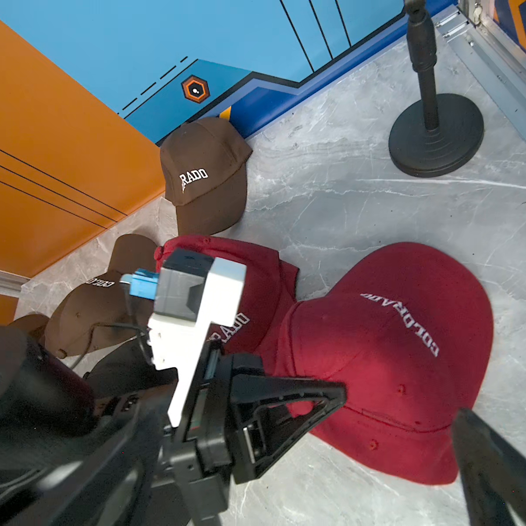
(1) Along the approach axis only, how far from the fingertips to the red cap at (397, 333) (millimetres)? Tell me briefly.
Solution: The red cap at (397, 333): 120 mm.
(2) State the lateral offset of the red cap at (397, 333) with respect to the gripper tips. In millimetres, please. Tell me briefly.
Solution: Should be 71 mm right.
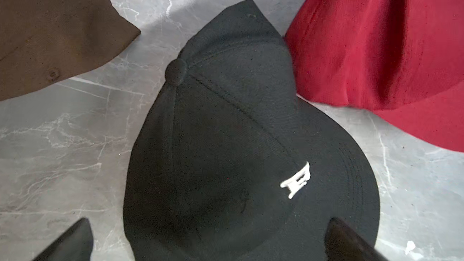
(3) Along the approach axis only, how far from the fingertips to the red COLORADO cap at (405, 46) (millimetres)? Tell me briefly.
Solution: The red COLORADO cap at (405, 46): 93 mm.
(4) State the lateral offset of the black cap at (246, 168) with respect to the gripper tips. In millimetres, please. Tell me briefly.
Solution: Should be 19 mm right.
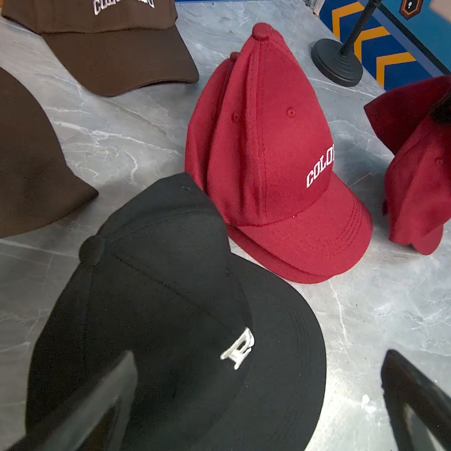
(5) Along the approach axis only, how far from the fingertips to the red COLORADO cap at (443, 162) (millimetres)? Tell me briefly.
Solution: The red COLORADO cap at (443, 162): 220 mm.
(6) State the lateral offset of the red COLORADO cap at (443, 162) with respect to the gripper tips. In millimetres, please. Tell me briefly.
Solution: Should be 206 mm right.
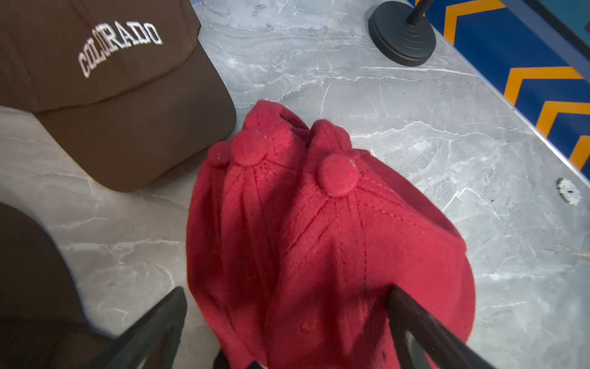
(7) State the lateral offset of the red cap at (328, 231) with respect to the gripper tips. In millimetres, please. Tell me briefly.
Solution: Should be 15 mm right.
